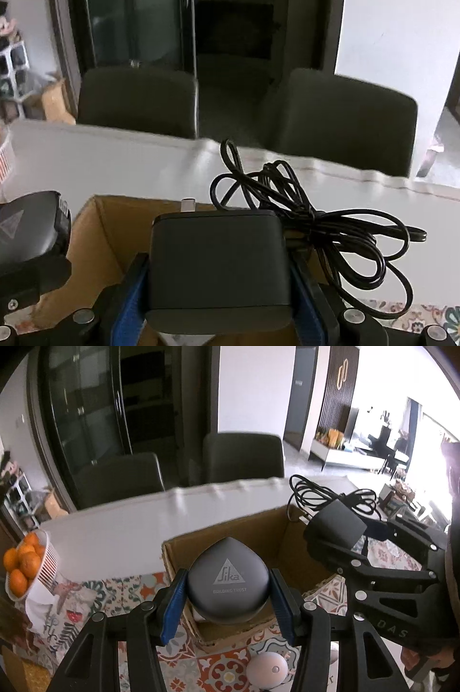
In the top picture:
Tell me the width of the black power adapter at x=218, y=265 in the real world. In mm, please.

About 51 millimeters, judging by the image.

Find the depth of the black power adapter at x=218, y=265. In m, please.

0.103 meters or so.

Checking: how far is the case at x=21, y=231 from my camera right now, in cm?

The case at x=21, y=231 sits about 12.1 centimeters away.

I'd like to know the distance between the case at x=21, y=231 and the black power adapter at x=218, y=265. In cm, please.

Approximately 9.9 centimeters.

